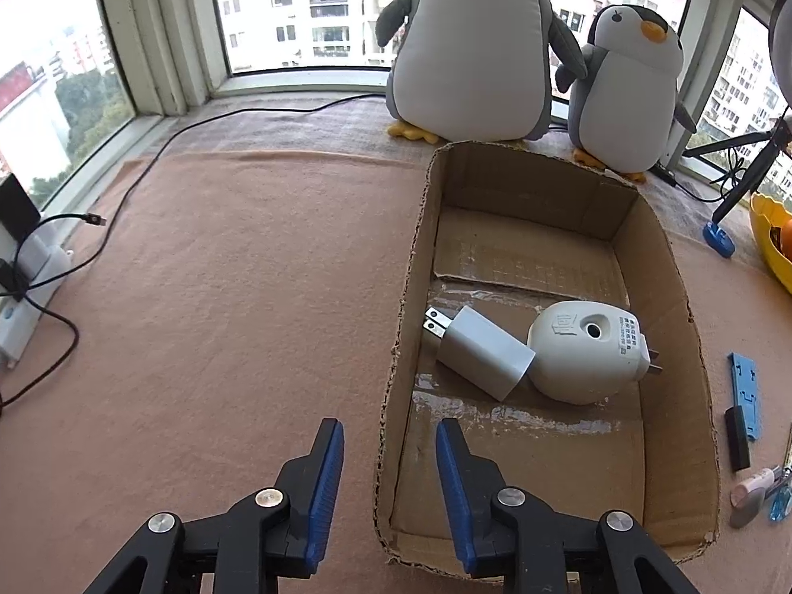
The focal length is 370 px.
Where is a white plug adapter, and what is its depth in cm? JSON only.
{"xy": [480, 353], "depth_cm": 17.7}
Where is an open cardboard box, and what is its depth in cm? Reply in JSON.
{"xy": [671, 273], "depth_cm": 18.3}
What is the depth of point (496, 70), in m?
0.267
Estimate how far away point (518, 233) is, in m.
0.264
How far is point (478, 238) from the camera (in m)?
0.258
